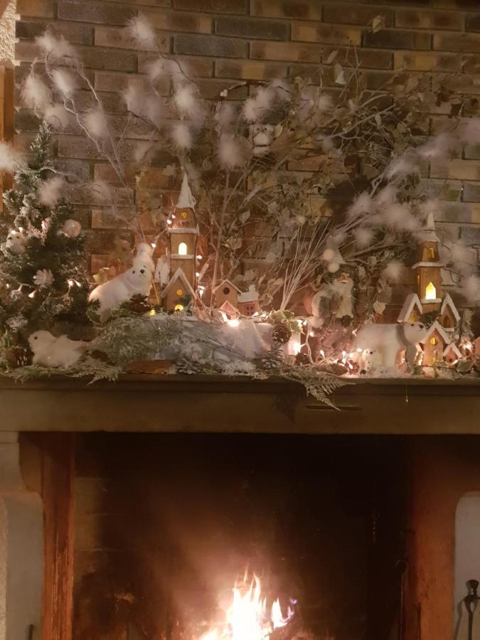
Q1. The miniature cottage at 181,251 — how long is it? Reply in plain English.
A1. Maybe 0.4 m.

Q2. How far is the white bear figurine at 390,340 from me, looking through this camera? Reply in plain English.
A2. That's 2.1 m.

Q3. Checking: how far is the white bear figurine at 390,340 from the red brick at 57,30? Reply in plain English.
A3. Straight line: 1.3 m.

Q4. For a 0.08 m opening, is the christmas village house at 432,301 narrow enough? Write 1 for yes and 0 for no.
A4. 0

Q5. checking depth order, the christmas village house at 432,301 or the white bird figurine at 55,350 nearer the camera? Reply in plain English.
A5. The white bird figurine is in front.

